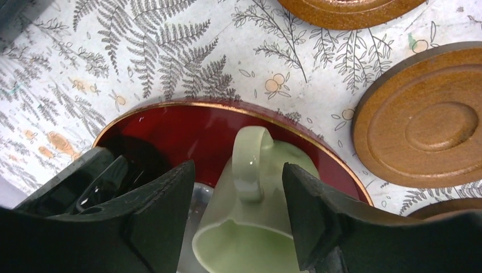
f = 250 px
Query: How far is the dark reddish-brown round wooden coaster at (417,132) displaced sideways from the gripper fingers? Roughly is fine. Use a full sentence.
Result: Relative to the jaws, the side-to-side position of the dark reddish-brown round wooden coaster at (417,132) is 13 centimetres to the right.
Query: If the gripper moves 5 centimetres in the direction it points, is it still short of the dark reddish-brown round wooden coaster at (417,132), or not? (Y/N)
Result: N.
